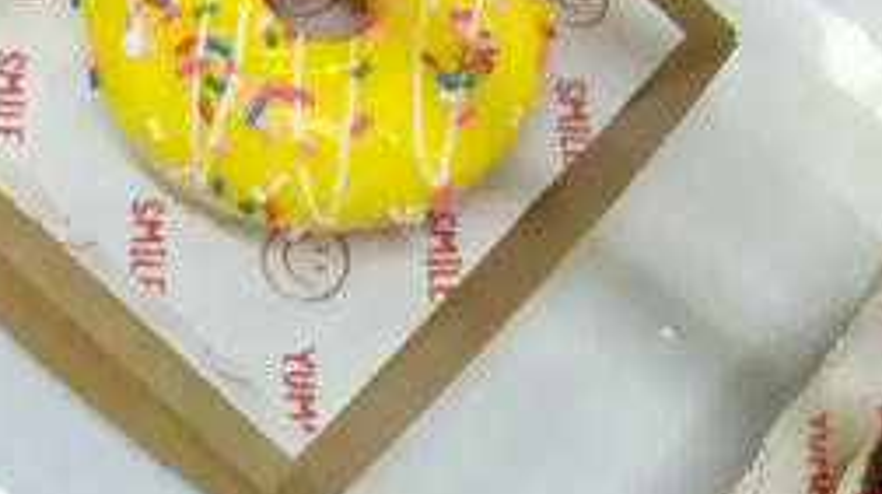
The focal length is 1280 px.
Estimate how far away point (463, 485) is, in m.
0.250
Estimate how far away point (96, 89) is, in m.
0.253
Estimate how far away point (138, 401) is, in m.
0.241
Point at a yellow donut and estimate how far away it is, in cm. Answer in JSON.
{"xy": [313, 131], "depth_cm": 22.6}
